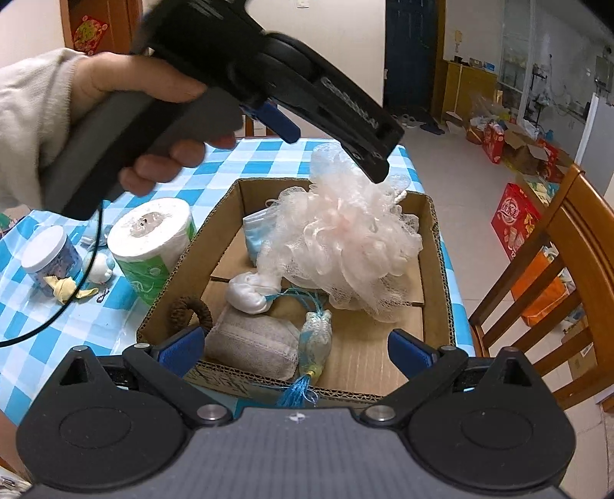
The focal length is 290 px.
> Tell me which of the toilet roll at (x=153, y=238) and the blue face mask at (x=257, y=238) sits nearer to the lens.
the toilet roll
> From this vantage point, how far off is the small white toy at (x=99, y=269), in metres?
0.328 metres
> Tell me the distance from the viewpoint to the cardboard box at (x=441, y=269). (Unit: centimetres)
24.7 centimetres
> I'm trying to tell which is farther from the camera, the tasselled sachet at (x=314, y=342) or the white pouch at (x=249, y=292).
the white pouch
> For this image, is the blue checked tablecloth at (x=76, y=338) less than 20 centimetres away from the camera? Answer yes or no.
no
